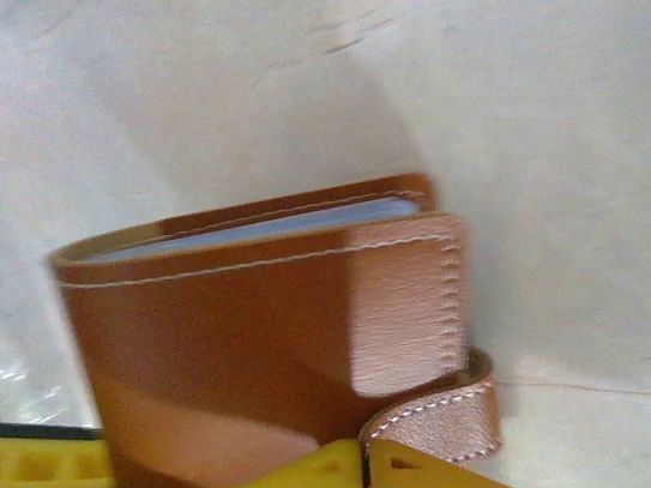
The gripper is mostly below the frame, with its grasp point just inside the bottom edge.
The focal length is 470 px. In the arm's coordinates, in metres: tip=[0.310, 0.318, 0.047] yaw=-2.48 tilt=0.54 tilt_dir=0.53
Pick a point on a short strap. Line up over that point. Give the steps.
Short strap: at (442, 414)
Where the gripper would land: (436, 380)
Gap right in the picture ≈ 0.010 m
Gap up in the picture ≈ 0.008 m (measured parallel to the ground, though from here the point appears below the landing spot)
Picture right, in the arm's axes = (cos(yaw), sin(yaw)) = (cos(-2.48), sin(-2.48)) = (-0.789, -0.614)
Picture up, in the arm's axes = (-sin(yaw), cos(yaw)) = (0.614, -0.789)
Move = gap right · picture right + gap up · picture up = 0.010 · (-0.789, -0.614) + 0.008 · (0.614, -0.789) = (-0.003, -0.012) m
New position = tip + move = (0.310, 0.318) + (-0.003, -0.012) = (0.307, 0.306) m
Length of the move = √((-0.003)² + (-0.012)²) = 0.012 m
Lined up already (within 0.02 m)? 0.012 < 0.02, so yes
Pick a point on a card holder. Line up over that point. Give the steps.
Card holder: at (257, 348)
Where the gripper would land: (436, 380)
Gap right in the picture ≈ -0.018 m
Gap up in the picture ≈ 0.026 m
Picture right, in the arm's axes = (cos(yaw), sin(yaw)) = (cos(-2.48), sin(-2.48)) = (-0.789, -0.614)
Picture up, in the arm's axes = (-sin(yaw), cos(yaw)) = (0.614, -0.789)
Move = gap right · picture right + gap up · picture up = -0.018 · (-0.789, -0.614) + 0.026 · (0.614, -0.789) = (0.030, -0.009) m
New position = tip + move = (0.310, 0.318) + (0.030, -0.009) = (0.340, 0.309) m
Length of the move = √(0.030² + (-0.009)²) = 0.031 m
Lined up already (within 0.02 m)? 0.031 ≥ 0.02, so no
